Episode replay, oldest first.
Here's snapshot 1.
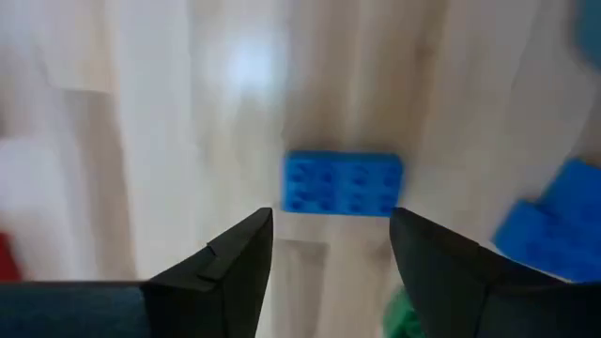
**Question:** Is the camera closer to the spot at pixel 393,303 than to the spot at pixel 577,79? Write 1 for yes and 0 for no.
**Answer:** 0

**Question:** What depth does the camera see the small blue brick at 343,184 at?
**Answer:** 6.5in

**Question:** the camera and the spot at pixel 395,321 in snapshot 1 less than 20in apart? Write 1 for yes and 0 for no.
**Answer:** 1

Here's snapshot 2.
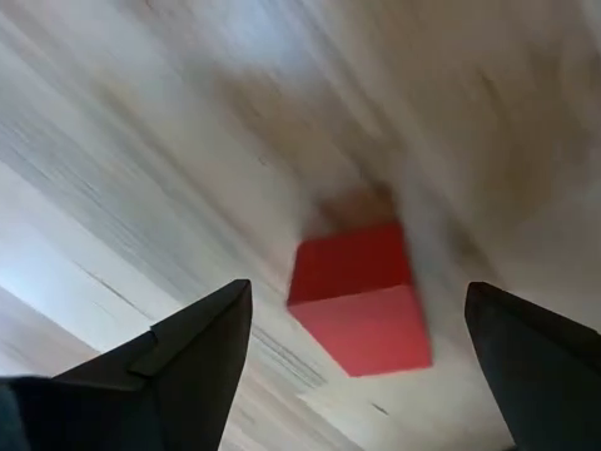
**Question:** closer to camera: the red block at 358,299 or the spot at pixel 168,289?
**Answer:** The red block at 358,299

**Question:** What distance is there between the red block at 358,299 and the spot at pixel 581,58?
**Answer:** 3.0in

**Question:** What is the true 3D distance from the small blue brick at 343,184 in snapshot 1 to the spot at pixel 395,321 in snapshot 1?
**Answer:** 4.0in

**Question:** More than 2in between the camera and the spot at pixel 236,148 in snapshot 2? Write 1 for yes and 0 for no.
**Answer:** 1

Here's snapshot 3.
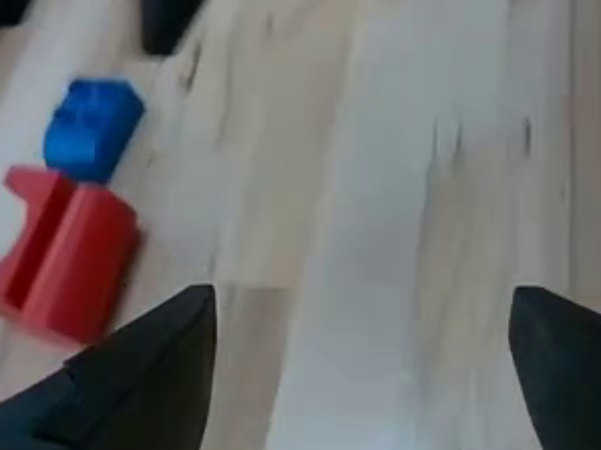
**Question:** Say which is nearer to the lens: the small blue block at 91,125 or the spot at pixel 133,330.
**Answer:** The spot at pixel 133,330

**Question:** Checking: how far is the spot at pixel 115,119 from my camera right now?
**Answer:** 12.0in

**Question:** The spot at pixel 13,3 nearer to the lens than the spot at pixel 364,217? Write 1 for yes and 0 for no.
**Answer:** 1

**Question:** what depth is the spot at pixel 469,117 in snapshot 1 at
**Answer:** 6.7in

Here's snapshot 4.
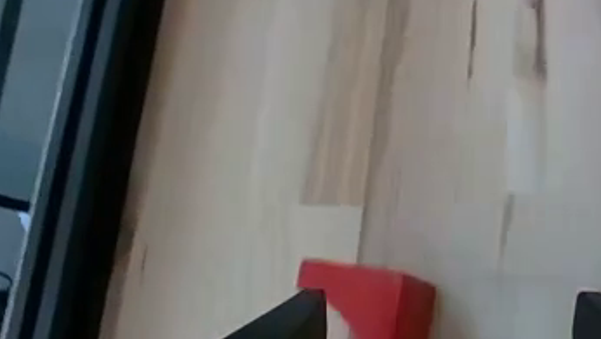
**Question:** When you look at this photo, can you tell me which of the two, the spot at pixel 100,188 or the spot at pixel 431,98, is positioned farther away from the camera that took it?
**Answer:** The spot at pixel 100,188

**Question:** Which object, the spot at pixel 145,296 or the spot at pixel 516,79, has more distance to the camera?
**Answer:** The spot at pixel 145,296

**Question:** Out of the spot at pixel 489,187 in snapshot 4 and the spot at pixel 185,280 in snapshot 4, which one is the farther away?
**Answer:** The spot at pixel 185,280 in snapshot 4

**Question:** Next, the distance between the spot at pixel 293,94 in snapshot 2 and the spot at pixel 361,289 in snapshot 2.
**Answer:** 2.0in

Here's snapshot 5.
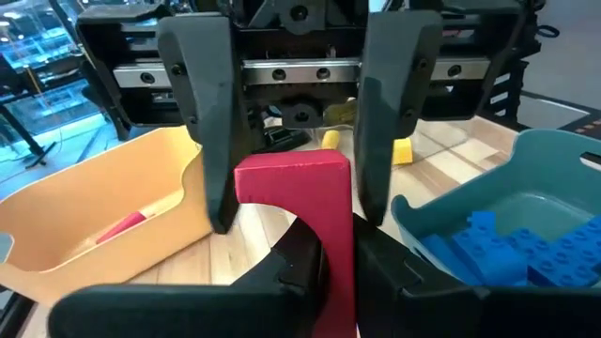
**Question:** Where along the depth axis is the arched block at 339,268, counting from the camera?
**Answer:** 3.3in

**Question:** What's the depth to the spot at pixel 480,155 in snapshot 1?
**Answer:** 7.0in

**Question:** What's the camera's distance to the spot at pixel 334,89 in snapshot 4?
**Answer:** 7.8in

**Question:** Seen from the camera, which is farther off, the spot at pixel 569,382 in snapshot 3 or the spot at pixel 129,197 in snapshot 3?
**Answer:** The spot at pixel 129,197 in snapshot 3

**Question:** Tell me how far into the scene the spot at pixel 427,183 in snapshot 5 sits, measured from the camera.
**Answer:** 16.0in

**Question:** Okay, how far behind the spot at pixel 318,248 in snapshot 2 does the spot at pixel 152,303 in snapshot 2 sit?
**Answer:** 0.9in

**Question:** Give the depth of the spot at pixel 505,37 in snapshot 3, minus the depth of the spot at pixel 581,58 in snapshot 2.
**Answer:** 7.6in

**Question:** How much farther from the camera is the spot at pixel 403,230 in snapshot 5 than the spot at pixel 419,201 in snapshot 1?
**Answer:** 2.7in

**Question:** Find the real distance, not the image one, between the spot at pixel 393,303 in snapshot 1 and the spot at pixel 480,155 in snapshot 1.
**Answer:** 4.2in

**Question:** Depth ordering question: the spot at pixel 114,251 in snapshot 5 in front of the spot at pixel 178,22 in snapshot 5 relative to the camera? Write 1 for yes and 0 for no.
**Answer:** 0

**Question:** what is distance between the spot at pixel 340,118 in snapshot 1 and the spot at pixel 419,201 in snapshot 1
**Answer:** 2.9in

